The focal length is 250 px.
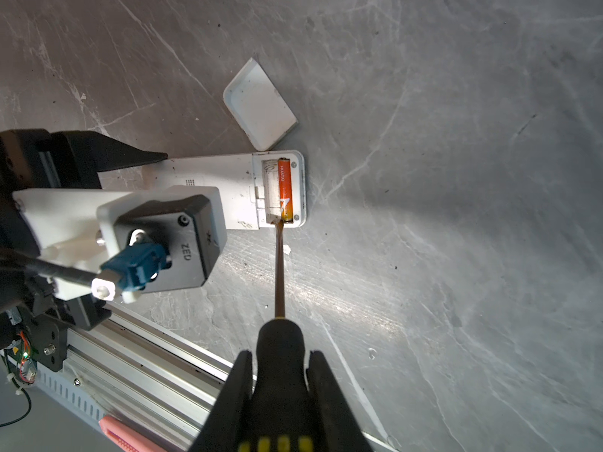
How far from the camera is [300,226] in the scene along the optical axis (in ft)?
0.67

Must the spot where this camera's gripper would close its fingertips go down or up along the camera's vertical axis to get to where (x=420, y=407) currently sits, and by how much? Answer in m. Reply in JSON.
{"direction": "down", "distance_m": 0.082}

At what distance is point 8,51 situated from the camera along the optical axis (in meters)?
0.25

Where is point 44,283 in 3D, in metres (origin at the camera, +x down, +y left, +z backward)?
(0.026, 0.125, -0.114)

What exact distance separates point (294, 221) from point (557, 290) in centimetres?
17.0

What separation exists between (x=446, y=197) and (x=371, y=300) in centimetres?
8.7

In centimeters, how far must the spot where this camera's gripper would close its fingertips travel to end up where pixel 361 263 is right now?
11.8

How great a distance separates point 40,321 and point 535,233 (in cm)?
50.9

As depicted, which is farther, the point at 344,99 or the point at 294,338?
the point at 344,99

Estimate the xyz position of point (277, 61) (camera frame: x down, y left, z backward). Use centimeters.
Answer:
(-11.6, 1.9, -18.7)

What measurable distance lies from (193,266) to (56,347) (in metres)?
0.36

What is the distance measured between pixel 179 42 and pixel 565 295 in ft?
1.06

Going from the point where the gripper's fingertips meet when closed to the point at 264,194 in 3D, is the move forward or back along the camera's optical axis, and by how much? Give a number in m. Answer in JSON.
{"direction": "forward", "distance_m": 0.095}

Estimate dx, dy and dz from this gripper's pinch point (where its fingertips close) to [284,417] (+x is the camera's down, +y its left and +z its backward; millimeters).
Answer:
(-2, -5, 29)

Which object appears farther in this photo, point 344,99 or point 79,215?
point 344,99

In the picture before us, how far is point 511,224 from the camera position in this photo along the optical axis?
17.2 centimetres

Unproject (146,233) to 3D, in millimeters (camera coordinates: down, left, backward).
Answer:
(3, 58, -90)

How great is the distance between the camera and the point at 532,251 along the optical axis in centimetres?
17.2

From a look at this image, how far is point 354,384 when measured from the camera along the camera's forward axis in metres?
0.22

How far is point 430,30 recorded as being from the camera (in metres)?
0.16

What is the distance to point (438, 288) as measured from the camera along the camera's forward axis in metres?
0.19

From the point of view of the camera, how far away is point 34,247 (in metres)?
0.11

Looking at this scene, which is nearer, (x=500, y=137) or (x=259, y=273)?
(x=500, y=137)

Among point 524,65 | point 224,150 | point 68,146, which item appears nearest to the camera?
point 68,146

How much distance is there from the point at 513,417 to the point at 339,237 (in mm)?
164

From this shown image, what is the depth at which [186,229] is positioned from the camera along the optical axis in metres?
0.09

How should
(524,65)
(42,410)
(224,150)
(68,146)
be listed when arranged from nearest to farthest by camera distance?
(68,146) < (524,65) < (224,150) < (42,410)
